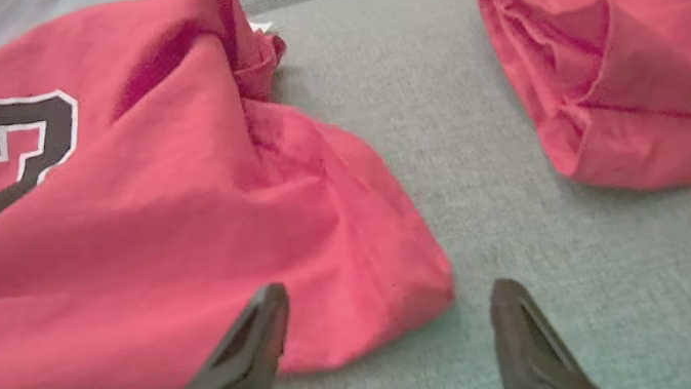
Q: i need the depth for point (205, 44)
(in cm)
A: It's 19.8 cm away.
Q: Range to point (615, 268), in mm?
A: About 131 mm.
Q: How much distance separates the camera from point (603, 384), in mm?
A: I'd say 108 mm.
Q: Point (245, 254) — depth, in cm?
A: 14.9 cm from the camera.
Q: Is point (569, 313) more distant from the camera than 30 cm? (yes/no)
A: No.
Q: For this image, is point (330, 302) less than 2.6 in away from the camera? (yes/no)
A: No.
